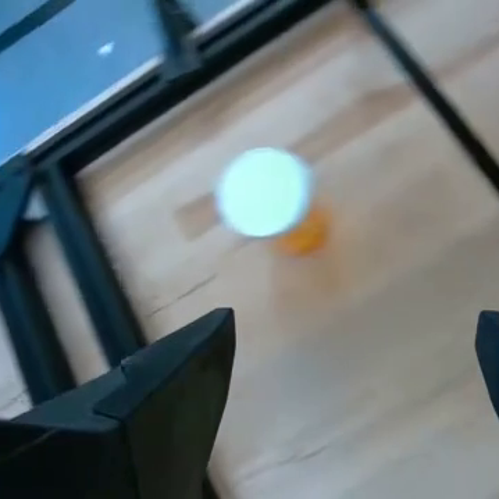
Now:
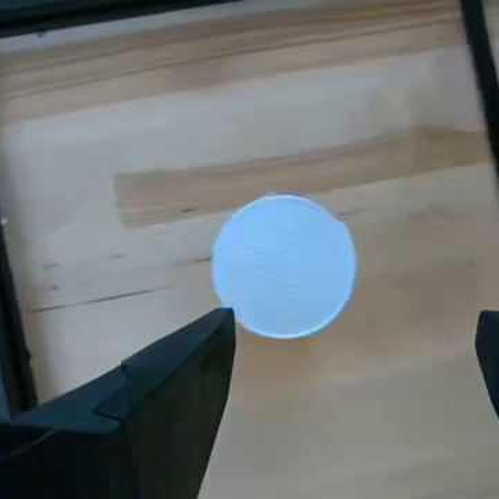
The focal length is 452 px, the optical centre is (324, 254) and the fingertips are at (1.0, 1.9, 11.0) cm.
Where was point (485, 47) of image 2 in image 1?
[385, 28]
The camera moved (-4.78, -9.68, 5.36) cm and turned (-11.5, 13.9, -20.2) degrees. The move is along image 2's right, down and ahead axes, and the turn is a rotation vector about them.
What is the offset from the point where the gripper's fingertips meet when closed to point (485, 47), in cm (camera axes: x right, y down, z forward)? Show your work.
Same point in image 1: (385, 28)
Lens distortion: small
With the camera's turn undone = (385, 28) rotated by (11.5, -13.9, 20.2) degrees = (376, -69)
Disparity in y = -69 - 47 = -116 px
Pixels from centre = -69 - 254 = -323 px
Depth = (focal length * move down - pixels from centre * move ahead) / disparity = (452 * (-9.68) - (-323) * 5.36) / (-116) = (-4375.36 - (-1731.28)) / (-116) = -2644.08 / (-116) = 22.8 cm
Right of the camera = (x - centre x) * depth / focal length = (485 - 324) * 22.8 / 452 = 8.1 cm
Down from the camera = (y - centre y) * depth / focal length = (47 - 254) * 22.8 / 452 = -10.4 cm
From the fingertips = (right, down, depth) - fingertips = (8.1, -10.4, 22.8) - (1.0, 1.9, 11.0) = (7.1, -12.3, 11.8) cm
Is that point where the fingertips would close? no
